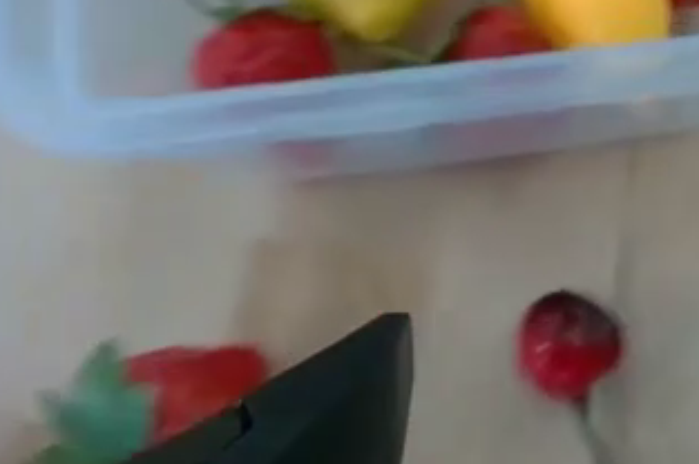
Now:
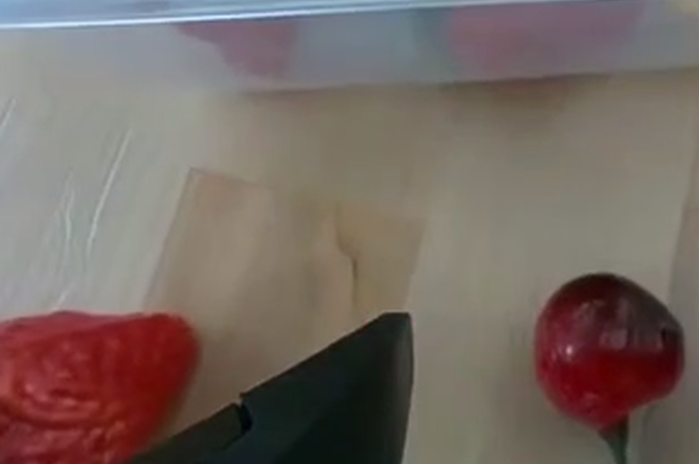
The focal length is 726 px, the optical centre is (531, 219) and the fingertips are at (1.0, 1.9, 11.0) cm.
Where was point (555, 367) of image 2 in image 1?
[531, 361]
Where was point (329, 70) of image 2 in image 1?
[363, 160]
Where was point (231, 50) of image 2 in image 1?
[297, 155]
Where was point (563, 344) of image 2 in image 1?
[536, 345]
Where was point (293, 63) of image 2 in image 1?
[339, 159]
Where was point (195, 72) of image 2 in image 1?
[268, 169]
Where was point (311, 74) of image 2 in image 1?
[350, 163]
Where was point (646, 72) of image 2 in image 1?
[585, 146]
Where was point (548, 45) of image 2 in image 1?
[514, 137]
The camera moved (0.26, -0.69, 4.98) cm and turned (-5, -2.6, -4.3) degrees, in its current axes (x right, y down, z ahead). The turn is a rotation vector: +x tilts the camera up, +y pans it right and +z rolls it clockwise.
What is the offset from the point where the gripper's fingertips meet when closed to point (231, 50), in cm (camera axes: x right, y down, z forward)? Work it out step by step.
Same point in image 1: (297, 155)
Lens distortion: small
With the camera's turn undone = (297, 155) rotated by (5, 2.6, 4.3) degrees = (338, 76)
Parallax in x = 338 − 231 = 107 px
Pixels from centre = 338 − 531 = -193 px
Depth = (focal length × move right − pixels from centre × move ahead) / parallax = (726 × 0.26 − (-193) × 4.98) / 107 = (188.76 − (-961.14)) / 107 = 1149.9 / 107 = 10.7 cm
Right of the camera = (x − centre x) × depth / focal length = (231 − 531) × 10.7 / 726 = -4.4 cm
Down from the camera = (y − centre y) × depth / focal length = (50 − 219) × 10.7 / 726 = -2.5 cm
Offset = (right, down, depth) − fingertips = (-4.4, -2.5, 10.7) − (1.0, 1.9, 11.0) = (-5.4, -4.4, -0.3) cm
If I closed now, would that point be between the fingertips? no
